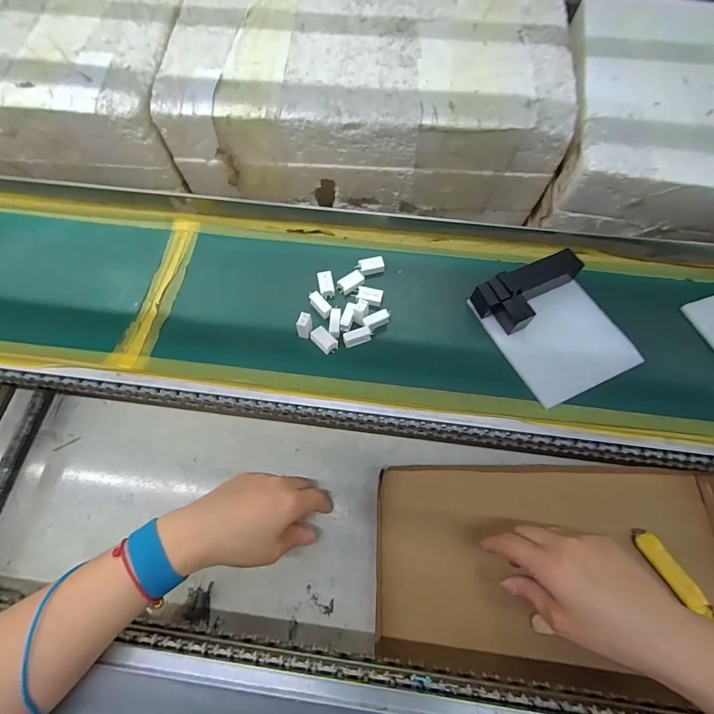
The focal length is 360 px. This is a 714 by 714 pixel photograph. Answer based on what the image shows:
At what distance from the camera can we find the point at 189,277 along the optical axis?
377mm

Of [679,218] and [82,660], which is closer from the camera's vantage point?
[82,660]

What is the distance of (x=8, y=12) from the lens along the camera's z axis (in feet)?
1.436

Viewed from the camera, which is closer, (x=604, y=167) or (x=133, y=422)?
(x=604, y=167)

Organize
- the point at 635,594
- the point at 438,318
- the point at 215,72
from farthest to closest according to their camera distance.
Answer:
the point at 215,72 > the point at 438,318 > the point at 635,594

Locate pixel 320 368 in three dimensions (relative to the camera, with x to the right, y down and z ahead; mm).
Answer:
(-34, 11, 337)

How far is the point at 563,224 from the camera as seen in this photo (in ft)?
1.410

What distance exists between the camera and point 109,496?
0.398 meters

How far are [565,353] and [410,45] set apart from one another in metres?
0.383

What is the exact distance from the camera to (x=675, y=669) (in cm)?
21.7

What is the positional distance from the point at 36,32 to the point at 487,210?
23.09 inches

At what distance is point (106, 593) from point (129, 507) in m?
0.165

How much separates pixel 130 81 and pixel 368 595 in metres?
0.608

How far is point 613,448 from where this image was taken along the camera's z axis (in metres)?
0.317

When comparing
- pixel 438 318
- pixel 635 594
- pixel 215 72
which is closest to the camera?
pixel 635 594

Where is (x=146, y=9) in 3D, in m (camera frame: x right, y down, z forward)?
(-0.256, -0.423, 0.434)

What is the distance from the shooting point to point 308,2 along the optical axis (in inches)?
17.07

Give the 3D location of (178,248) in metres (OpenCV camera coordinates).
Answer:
(-0.195, -0.118, 0.388)

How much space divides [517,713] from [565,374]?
25.1cm

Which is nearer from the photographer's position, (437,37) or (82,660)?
(82,660)

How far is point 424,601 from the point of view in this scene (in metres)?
0.353

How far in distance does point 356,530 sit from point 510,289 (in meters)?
0.293

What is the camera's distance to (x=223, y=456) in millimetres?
414
